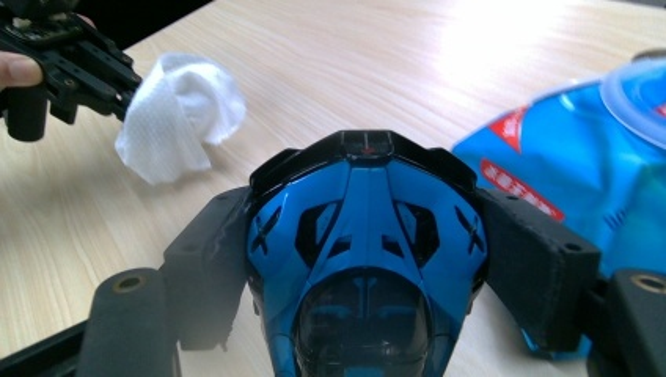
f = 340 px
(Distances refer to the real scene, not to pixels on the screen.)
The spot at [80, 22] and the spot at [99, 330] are 29.3 cm apart.
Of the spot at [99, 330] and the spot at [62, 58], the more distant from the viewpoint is the spot at [62, 58].
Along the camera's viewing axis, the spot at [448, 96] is 29.9 cm out.
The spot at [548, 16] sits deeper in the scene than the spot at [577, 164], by 19.0 cm.
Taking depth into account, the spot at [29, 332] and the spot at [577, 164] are 35.1 cm apart.
